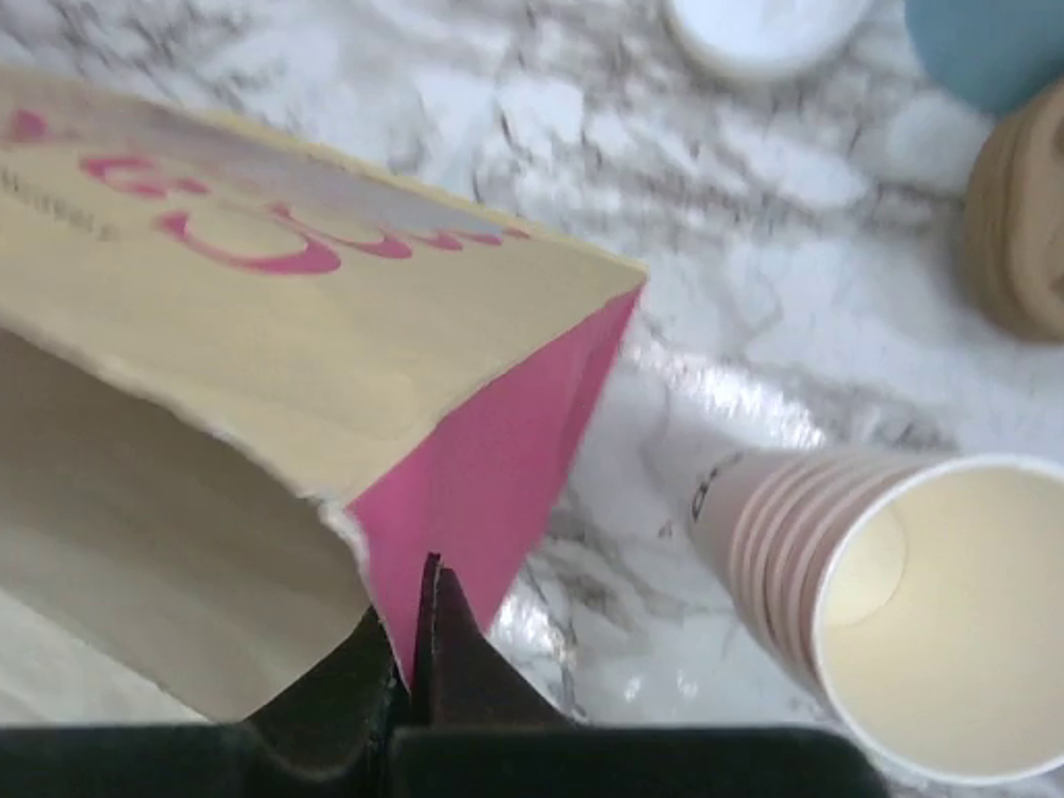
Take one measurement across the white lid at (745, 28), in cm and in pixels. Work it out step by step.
Real size ≈ 7.7 cm
Edge pixels: (674, 28), (854, 28)
Apparent size = 854 − 674 = 180 px
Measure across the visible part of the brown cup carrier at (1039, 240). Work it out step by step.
Real size ≈ 9.2 cm
Edge pixels: (1039, 98), (1039, 340)
Apparent size = 340 − 98 = 242 px
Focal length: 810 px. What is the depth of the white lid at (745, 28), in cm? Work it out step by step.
Distance from the camera = focal length × real size / apparent size = 810 × 7.7 / 180 = 34.6 cm
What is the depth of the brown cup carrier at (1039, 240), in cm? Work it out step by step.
Distance from the camera = focal length × real size / apparent size = 810 × 9.2 / 242 = 30.8 cm
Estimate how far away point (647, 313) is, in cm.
39.5
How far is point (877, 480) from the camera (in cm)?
22.1
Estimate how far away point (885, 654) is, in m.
0.291
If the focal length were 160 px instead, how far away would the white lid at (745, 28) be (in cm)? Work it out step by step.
Distance from the camera = focal length × real size / apparent size = 160 × 7.7 / 180 = 6.8 cm
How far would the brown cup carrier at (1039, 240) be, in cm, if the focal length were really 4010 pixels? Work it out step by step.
Distance from the camera = focal length × real size / apparent size = 4010 × 9.2 / 242 = 152.4 cm
